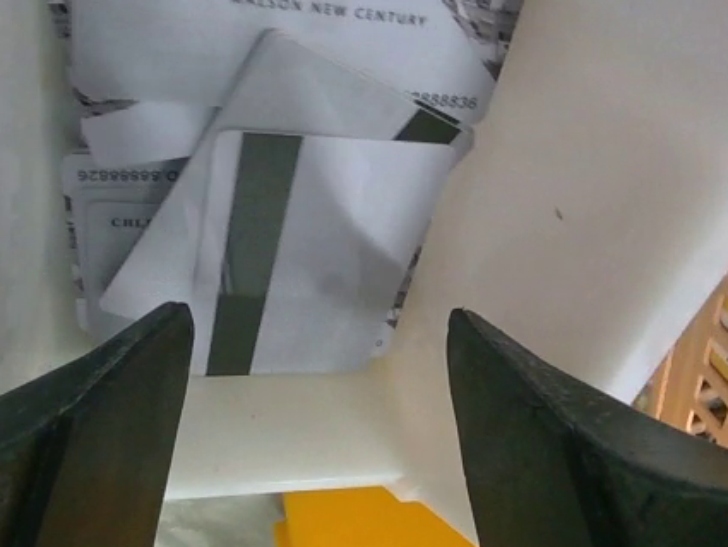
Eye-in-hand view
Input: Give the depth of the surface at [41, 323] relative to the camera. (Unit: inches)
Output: ~6.1in.
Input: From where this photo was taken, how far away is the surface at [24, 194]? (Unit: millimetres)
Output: ~136mm.
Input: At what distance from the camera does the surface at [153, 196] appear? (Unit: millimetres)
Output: ~148mm.
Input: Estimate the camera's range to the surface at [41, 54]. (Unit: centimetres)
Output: ~12.8cm.
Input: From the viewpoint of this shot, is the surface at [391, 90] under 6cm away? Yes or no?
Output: No.
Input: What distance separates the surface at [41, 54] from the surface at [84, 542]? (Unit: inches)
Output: ~3.7in.
